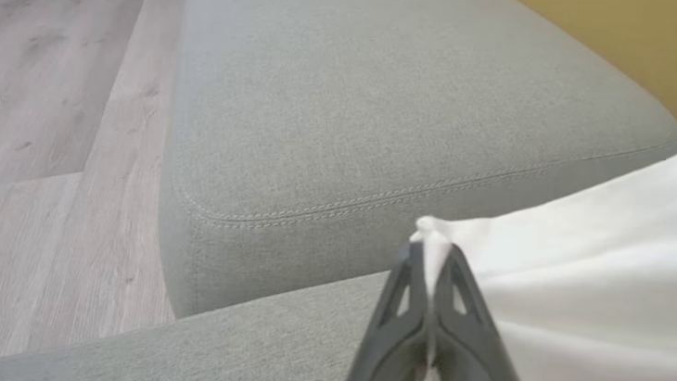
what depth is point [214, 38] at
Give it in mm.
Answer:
approximately 628 millimeters
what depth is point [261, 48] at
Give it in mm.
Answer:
approximately 563 millimeters
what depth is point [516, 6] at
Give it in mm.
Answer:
approximately 701 millimeters
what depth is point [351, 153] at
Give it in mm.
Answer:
approximately 407 millimeters
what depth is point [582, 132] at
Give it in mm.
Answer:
approximately 420 millimeters
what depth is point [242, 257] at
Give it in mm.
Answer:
approximately 382 millimeters
